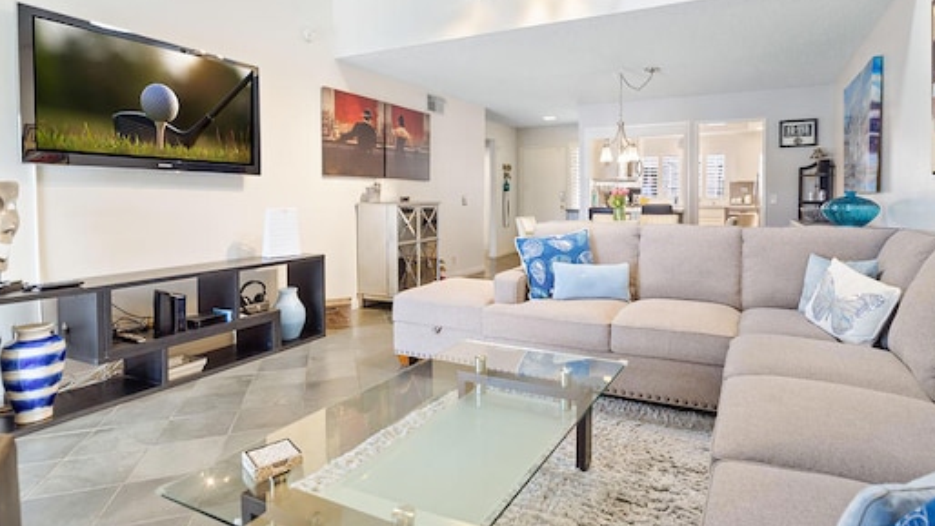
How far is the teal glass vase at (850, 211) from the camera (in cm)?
276.2
